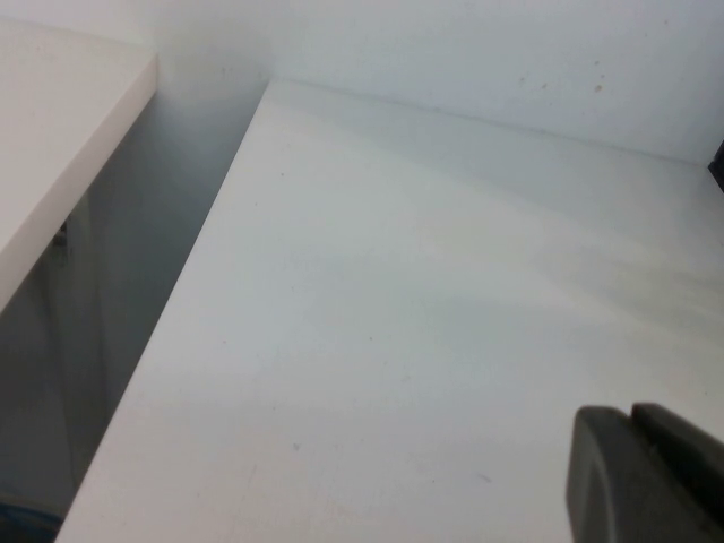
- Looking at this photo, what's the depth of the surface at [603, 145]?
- about 59.1 cm
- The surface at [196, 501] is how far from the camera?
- about 25.5 cm
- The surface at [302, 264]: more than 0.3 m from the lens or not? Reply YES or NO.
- YES
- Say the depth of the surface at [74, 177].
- about 41.6 cm
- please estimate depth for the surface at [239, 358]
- about 31.6 cm
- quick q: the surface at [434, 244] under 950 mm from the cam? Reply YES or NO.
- YES
